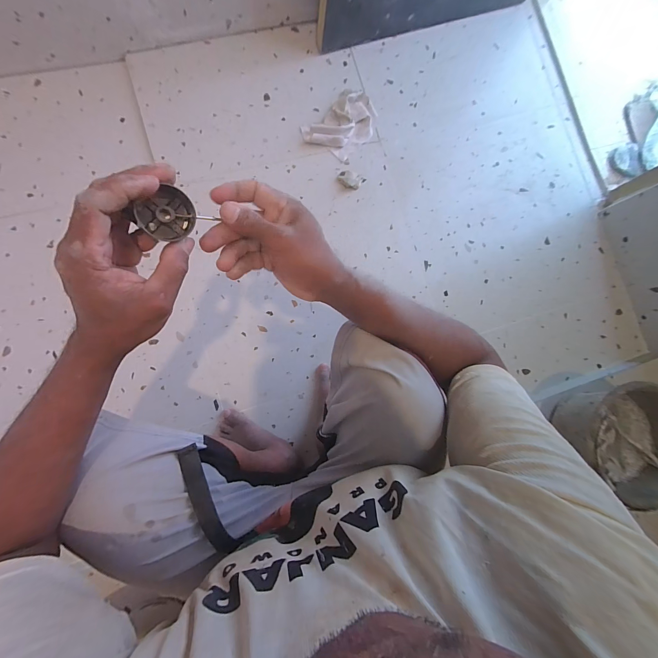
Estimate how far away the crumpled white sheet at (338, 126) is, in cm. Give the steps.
Edges: (305, 143), (363, 92)
Real size ≈ 21.2 cm
Apparent size = √((363 − 305)² + (143 − 92)²) = 77 px
Focal length ≈ 300 px
Distance from the camera = focal length × real size / apparent size = 300 × 21.2 / 77 = 82.6 cm
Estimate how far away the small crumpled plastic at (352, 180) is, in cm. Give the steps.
Edges: (337, 174), (361, 185)
Real size ≈ 7.0 cm
Apparent size = √((361 − 337)² + (185 − 174)²) = 26 px
Distance from the camera = focal length × real size / apparent size = 300 × 7.0 / 26 = 80.8 cm
